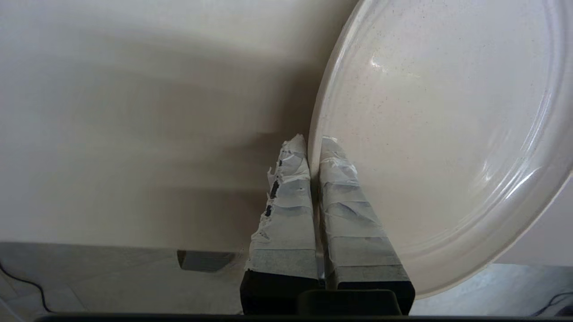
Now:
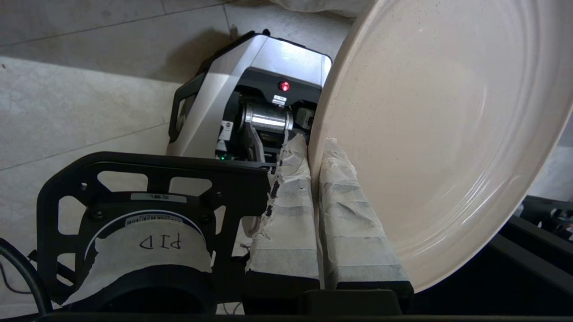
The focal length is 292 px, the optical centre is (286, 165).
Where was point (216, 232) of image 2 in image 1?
out of view
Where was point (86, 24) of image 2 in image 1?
hidden
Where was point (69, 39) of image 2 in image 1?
hidden
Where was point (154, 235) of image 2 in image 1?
out of view
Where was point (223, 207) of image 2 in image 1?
out of view
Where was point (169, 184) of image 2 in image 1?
out of view
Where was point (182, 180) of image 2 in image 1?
out of view
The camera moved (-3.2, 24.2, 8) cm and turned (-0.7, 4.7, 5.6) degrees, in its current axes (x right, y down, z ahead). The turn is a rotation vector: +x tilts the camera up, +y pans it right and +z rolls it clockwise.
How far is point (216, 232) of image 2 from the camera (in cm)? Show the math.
Same point in image 1: out of view, so can't triangulate
Estimated depth ≈ 25.4 cm
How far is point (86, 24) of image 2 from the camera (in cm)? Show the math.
Same point in image 1: hidden, so can't triangulate
Estimated depth ≈ 83.1 cm
